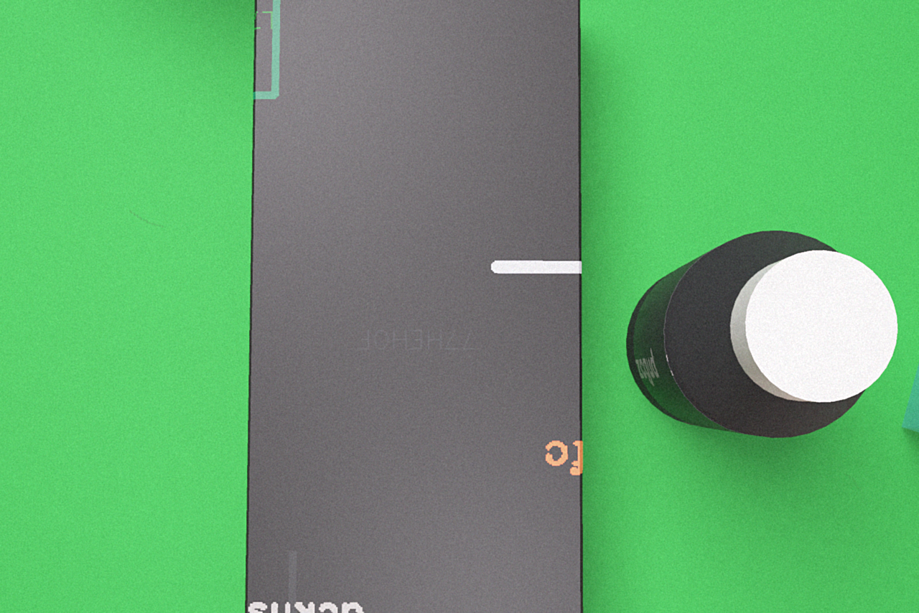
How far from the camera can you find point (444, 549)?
292 millimetres

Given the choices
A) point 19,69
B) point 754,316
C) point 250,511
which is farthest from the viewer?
point 19,69

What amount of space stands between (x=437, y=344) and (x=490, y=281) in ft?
0.070

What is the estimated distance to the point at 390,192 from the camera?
299 mm

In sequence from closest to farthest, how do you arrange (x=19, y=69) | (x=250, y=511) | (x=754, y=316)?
(x=754, y=316)
(x=250, y=511)
(x=19, y=69)

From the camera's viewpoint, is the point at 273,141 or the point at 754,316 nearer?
the point at 754,316

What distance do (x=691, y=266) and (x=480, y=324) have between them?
58 millimetres

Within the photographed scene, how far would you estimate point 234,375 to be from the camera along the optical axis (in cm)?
33.2

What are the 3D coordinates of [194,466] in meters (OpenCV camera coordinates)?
(-0.076, 0.046, 0.331)

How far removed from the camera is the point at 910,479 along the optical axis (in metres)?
0.330

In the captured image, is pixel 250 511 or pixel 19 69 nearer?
pixel 250 511

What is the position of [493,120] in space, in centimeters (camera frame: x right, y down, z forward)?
(0.9, -4.9, 30.0)

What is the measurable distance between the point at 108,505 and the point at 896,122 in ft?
0.837

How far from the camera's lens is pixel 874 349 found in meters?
0.227

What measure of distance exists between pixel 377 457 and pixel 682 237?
0.368ft

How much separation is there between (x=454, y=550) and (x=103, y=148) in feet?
0.515

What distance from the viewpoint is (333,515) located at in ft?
0.961

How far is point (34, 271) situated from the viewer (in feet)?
1.098

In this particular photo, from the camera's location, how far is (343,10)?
302 millimetres

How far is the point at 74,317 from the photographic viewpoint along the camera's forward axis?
33.4 cm

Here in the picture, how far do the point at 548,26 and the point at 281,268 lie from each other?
0.310 feet

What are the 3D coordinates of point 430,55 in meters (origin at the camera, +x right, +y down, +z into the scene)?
(-0.008, -0.066, 0.301)
